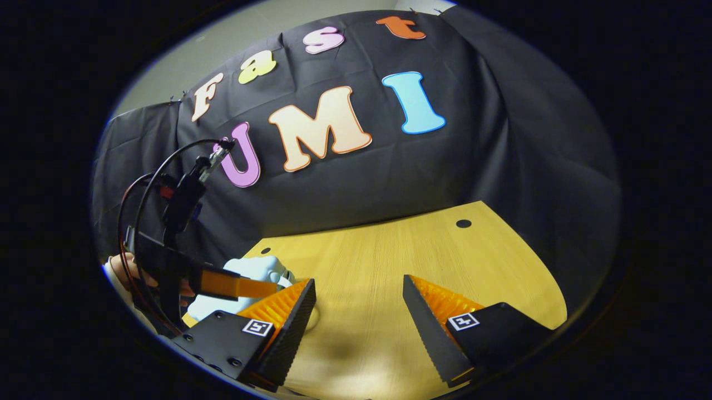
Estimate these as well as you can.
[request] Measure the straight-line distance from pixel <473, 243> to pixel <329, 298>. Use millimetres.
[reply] 444 mm
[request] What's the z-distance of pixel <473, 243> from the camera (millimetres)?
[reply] 433 mm
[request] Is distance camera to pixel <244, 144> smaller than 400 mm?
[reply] no
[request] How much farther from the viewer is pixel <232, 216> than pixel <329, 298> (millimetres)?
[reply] 400 mm
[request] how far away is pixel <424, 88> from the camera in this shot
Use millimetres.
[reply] 513 mm
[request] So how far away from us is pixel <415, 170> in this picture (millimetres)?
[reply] 637 mm
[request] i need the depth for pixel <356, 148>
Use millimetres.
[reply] 629 mm
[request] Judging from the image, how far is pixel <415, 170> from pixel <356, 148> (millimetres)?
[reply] 241 mm
